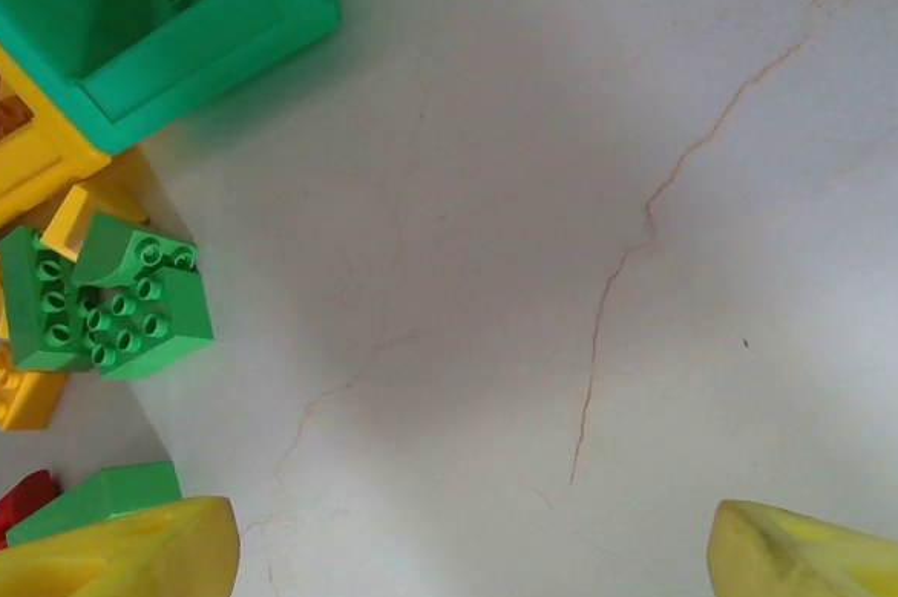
Along the line the hand is pointing, how far ahead of the fingertips does the larger green brick at pixel (120,251) lie? Give it in m. Digits only.
0.153
In which lateral direction, left or right, does the larger green brick at pixel (120,251) sit relative to the gripper?
left
